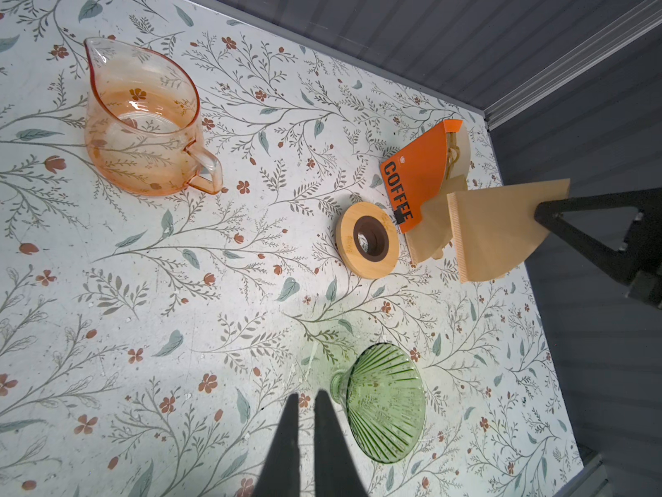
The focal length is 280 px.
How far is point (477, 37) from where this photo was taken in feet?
1.787

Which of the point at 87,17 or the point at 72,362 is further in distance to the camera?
the point at 87,17

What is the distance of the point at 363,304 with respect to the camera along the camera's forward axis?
38.0cm

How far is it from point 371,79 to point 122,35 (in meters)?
0.379

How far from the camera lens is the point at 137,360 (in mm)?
231

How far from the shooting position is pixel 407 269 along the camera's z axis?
44.0 cm

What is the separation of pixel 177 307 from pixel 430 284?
14.44 inches

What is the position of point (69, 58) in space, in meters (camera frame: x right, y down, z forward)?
(-0.260, -0.177, 0.255)

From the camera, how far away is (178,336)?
25.2 cm

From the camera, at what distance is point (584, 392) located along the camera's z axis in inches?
24.48

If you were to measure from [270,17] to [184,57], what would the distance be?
0.186 m

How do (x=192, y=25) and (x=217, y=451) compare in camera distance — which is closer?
(x=217, y=451)

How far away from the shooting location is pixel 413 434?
0.275 metres

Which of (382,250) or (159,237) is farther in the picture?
(382,250)

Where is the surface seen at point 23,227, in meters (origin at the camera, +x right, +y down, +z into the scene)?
(-0.255, -0.016, 0.208)

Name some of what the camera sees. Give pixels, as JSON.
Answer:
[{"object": "green ribbed glass dripper", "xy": [382, 413]}, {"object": "peach glass pitcher", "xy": [142, 124]}]

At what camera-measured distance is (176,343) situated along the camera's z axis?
25.0cm

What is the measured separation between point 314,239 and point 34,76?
31.5cm
